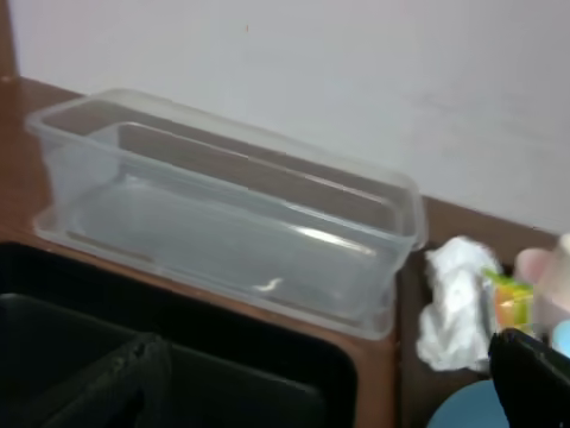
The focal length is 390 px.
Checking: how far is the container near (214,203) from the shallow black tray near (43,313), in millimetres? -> around 142 mm
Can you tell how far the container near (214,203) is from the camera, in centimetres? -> around 30.0 cm
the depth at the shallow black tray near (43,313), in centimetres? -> around 27.2 cm
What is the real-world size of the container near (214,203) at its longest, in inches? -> around 11.6 in
